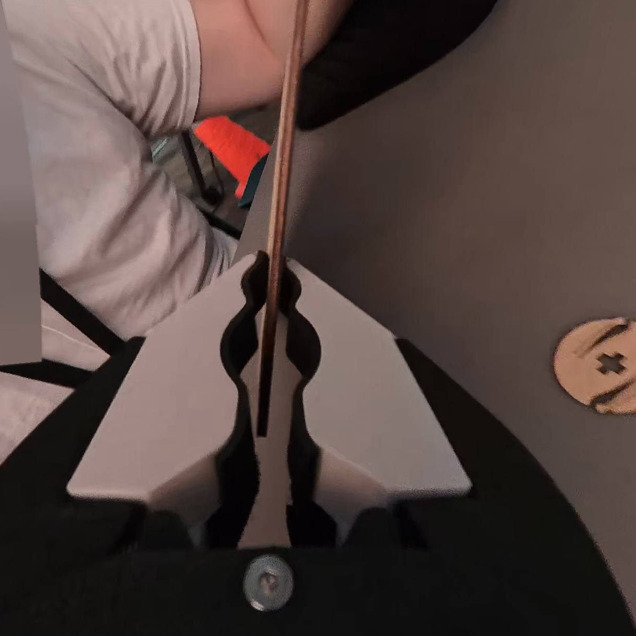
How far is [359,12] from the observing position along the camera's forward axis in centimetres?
33.8

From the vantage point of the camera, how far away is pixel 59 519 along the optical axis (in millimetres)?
59

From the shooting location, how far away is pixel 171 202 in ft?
1.222

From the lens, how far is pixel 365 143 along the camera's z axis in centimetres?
29.2

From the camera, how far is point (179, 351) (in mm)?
89

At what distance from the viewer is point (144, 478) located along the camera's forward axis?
65 mm

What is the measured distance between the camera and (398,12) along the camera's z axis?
29.7 centimetres

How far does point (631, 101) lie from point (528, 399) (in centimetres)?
12.9

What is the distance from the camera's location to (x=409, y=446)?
74 mm

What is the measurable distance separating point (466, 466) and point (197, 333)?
60 mm

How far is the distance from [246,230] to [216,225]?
19.5 cm

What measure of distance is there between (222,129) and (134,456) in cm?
195.8

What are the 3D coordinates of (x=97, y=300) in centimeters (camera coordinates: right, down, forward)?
(-17.7, -1.5, 31.2)

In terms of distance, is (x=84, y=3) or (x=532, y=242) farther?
(x=84, y=3)

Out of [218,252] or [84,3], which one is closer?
[84,3]

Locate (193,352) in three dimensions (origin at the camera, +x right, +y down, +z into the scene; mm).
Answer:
(-28, 7, 89)

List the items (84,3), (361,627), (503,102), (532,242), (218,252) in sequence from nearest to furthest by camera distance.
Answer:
(361,627), (532,242), (503,102), (84,3), (218,252)
